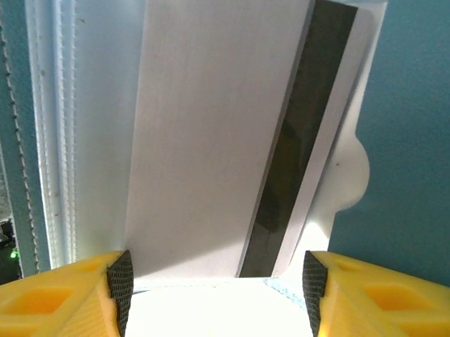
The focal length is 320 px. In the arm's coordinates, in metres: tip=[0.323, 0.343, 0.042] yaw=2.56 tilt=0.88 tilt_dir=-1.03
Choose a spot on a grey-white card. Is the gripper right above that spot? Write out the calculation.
Grey-white card: pixel (208, 127)
Where the gripper would land: (244, 254)
Error right in the image: about 0.004 m
Error up in the image: about 0.041 m
Image right, in the arm's axes = (cos(yaw), sin(yaw)) = (cos(2.56), sin(2.56)) = (-0.836, 0.549)
Image up, in the arm's axes = (-sin(yaw), cos(yaw)) = (-0.549, -0.836)
Move = error right * image right + error up * image up = 0.004 * (-0.836, 0.549) + 0.041 * (-0.549, -0.836) = (-0.026, -0.032) m
New position = tip + move = (0.323, 0.343) + (-0.026, -0.032) = (0.297, 0.311) m
Distance to move = sqrt((-0.026)^2 + (-0.032)^2) = 0.041 m
Lined up (within 0.02 m)? 0.041 >= 0.02, so no
